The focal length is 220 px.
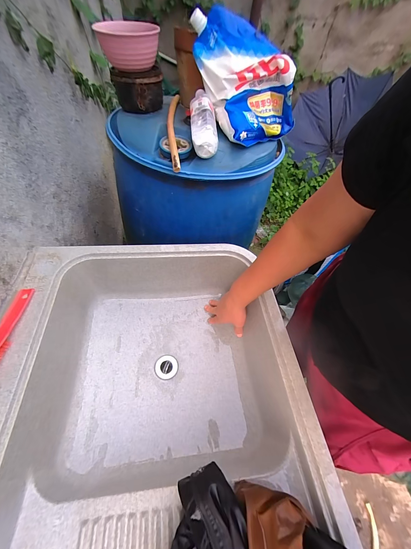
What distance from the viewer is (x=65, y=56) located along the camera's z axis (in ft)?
2.320

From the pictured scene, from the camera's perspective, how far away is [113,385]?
0.543m

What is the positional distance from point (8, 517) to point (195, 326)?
0.468 metres

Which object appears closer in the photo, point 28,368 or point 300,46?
point 28,368

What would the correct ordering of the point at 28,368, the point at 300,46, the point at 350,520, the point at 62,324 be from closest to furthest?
the point at 350,520, the point at 28,368, the point at 62,324, the point at 300,46

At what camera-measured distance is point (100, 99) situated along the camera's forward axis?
0.922 metres

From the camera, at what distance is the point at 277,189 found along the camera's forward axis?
177.9cm

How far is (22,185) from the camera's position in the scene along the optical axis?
1.635ft

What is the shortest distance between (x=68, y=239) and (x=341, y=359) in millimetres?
782

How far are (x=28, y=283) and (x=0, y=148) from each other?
280 mm

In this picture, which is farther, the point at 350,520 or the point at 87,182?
the point at 87,182

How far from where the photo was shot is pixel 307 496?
335 mm

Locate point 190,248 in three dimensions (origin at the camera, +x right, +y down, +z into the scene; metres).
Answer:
(-0.038, -0.068, 0.567)

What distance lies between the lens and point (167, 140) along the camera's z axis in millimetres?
572

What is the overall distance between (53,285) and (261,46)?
80.8cm

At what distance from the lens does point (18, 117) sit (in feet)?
1.606

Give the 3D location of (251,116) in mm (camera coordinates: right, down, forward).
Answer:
(124, -425, 579)

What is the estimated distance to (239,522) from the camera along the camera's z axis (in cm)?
27.1

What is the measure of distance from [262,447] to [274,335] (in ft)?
0.759

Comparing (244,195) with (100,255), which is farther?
(244,195)

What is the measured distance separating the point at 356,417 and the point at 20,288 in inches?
28.37

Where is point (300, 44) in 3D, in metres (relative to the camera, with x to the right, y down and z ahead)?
(0.776, -1.882, 1.767)

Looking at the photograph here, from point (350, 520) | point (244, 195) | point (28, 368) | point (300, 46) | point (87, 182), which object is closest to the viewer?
point (350, 520)
